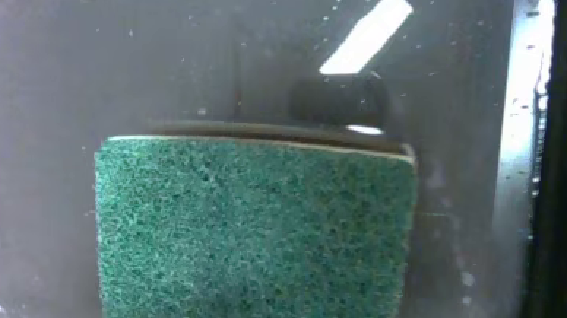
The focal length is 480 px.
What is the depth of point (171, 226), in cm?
8.1
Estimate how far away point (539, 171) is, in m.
0.105
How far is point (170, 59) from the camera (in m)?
0.103
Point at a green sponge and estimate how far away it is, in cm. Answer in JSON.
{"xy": [255, 226], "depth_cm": 8.1}
